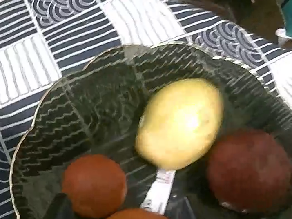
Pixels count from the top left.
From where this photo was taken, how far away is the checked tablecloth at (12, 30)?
24.0 centimeters

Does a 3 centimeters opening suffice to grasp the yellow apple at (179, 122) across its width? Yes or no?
no

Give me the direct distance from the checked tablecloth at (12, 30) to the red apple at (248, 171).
26.7 centimeters

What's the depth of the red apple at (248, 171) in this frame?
16.3 centimeters

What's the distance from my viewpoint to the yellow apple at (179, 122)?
17.0 centimeters

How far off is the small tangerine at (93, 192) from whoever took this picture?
16.3 centimeters

